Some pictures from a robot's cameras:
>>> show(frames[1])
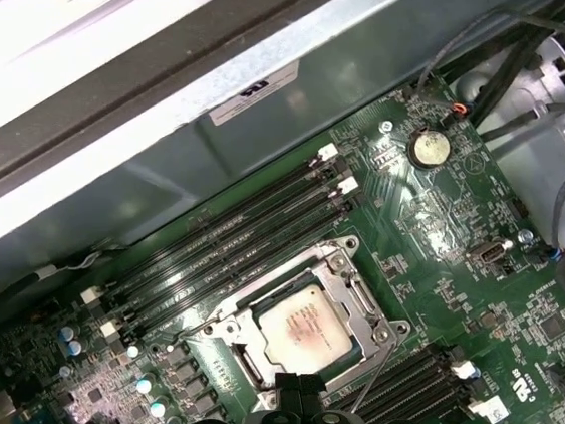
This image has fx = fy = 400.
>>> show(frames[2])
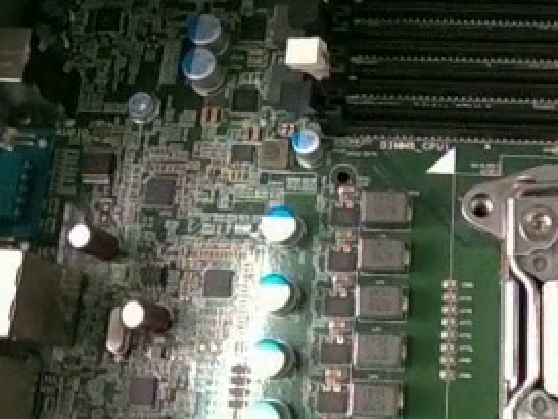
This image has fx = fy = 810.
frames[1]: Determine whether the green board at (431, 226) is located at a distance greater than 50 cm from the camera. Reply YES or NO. NO
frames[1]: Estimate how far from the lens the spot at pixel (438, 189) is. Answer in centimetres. The camera is separated from the spot at pixel (438, 189) by 23.0 cm.
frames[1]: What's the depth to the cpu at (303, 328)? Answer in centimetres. The image puts the cpu at (303, 328) at a depth of 21.5 cm.
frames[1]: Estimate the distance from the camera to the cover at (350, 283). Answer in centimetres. The camera sees the cover at (350, 283) at a depth of 21.9 cm.
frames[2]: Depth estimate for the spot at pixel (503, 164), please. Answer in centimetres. From the lens, the spot at pixel (503, 164) is about 18.2 cm away.
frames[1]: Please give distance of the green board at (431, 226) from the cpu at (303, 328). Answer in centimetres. Between the green board at (431, 226) and the cpu at (303, 328), the distance is 9.2 cm.
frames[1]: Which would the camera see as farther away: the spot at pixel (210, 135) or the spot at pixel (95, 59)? Of the spot at pixel (210, 135) and the spot at pixel (95, 59), the one farther from the camera is the spot at pixel (95, 59).
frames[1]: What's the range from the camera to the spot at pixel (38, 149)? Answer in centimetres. The distance between the camera and the spot at pixel (38, 149) comes out to 7.6 cm.
